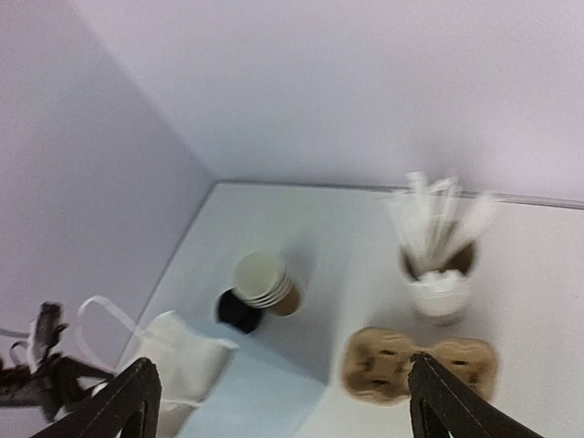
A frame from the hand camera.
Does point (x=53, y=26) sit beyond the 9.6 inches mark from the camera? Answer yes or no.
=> Yes
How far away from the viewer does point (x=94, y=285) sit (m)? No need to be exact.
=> 0.63 metres, roughly.
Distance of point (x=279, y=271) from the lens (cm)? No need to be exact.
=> Looks like 48 centimetres.
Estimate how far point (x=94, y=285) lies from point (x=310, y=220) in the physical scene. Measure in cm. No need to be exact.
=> I get 52 centimetres.
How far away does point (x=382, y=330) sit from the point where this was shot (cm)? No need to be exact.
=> It's about 40 centimetres away.
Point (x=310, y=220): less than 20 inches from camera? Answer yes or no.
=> No
